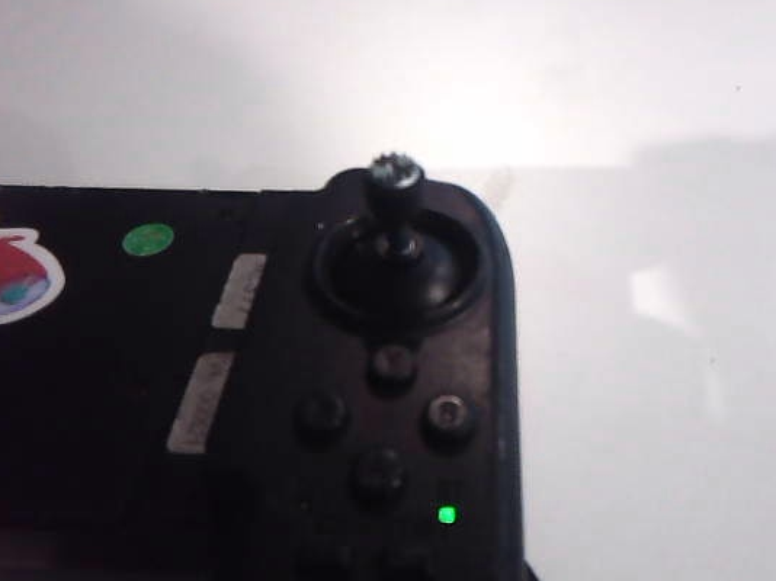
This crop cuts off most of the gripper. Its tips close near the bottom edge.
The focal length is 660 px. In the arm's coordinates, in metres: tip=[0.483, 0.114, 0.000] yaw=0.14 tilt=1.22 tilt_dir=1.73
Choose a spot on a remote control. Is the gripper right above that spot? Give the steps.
Remote control: at (362, 455)
Spot straight below the gripper: (375, 568)
Gap right in the image ≈ -0.001 m
Gap up in the image ≈ 0.010 m
Image right, in the arm's axes = (cos(yaw), sin(yaw)) = (cos(0.14), sin(0.14)) = (0.990, 0.140)
Image up, in the arm's axes = (-sin(yaw), cos(yaw)) = (-0.140, 0.990)
Move = gap right × image right + gap up × image up = -0.001 × (0.990, 0.140) + 0.010 × (-0.140, 0.990) = (-0.002, 0.010) m
Goal = tip + move = (0.483, 0.114) + (-0.002, 0.010) = (0.481, 0.124) m
Distance to move = √((-0.002)² + 0.010²) = 0.010 m
Lined up (within 0.02 m)? 0.010 < 0.02, so yes
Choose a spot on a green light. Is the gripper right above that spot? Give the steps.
Green light: at (446, 513)
Spot straight below the gripper: (375, 568)
Gap right in the image ≈ 0.010 m
Gap up in the image ≈ 0.003 m
Image right, in the arm's axes = (cos(yaw), sin(yaw)) = (cos(0.14), sin(0.14)) = (0.990, 0.140)
Image up, in the arm's axes = (-sin(yaw), cos(yaw)) = (-0.140, 0.990)
Move = gap right × image right + gap up × image up = 0.010 × (0.990, 0.140) + 0.003 × (-0.140, 0.990) = (0.009, 0.004) m
Goal = tip + move = (0.483, 0.114) + (0.009, 0.004) = (0.492, 0.118) m
Distance to move = √(0.009² + 0.004²) = 0.010 m
Lined up (within 0.02 m)? 0.010 < 0.02, so yes
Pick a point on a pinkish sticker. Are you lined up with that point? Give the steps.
Pinkish sticker: at (13, 276)
Spot straight below the gripper: (375, 568)
Gap right in the image ≈ -0.077 m
Gap up in the image ≈ 0.055 m
Image right, in the arm's axes = (cos(yaw), sin(yaw)) = (cos(0.14), sin(0.14)) = (0.990, 0.140)
Image up, in the arm's axes = (-sin(yaw), cos(yaw)) = (-0.140, 0.990)
Move = gap right × image right + gap up × image up = -0.077 × (0.990, 0.140) + 0.055 × (-0.140, 0.990) = (-0.084, 0.044) m
Goal = tip + move = (0.483, 0.114) + (-0.084, 0.044) = (0.399, 0.158) m
Distance to move = √((-0.084)² + 0.044²) = 0.095 m
Lined up (within 0.02 m)? 0.095 ≥ 0.02, so no
